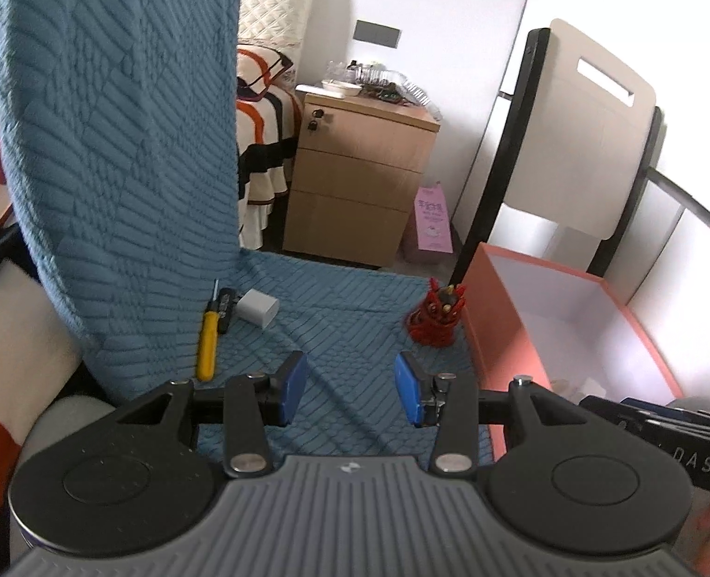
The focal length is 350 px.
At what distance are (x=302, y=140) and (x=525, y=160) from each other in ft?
2.368

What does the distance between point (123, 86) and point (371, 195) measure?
987mm

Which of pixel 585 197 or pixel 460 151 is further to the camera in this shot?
pixel 460 151

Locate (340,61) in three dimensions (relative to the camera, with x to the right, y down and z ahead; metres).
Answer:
(-0.058, -0.919, 1.200)

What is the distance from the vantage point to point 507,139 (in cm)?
47.9

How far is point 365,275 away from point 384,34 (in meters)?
1.143

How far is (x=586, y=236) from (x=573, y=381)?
389mm

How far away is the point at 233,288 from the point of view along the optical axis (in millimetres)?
508

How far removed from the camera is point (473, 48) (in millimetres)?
1157

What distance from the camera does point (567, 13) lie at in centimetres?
71.6

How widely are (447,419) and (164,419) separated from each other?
67 millimetres

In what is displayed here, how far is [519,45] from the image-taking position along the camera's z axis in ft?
3.562

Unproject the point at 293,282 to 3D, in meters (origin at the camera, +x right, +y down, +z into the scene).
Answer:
(-0.098, -0.010, 0.553)

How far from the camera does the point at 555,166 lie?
49.6cm

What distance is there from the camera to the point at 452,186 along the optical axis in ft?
5.179

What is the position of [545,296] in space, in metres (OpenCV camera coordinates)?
(0.366, 0.018, 0.602)

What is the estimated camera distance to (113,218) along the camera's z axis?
0.215m

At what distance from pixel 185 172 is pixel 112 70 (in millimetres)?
171

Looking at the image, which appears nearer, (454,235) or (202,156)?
(202,156)

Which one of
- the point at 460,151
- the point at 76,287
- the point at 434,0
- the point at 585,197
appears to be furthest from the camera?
the point at 460,151

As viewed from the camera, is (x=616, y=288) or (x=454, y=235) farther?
(x=454, y=235)

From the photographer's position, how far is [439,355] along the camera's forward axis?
0.492m

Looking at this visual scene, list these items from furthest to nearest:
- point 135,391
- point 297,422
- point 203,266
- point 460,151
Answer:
point 460,151 > point 203,266 > point 297,422 > point 135,391
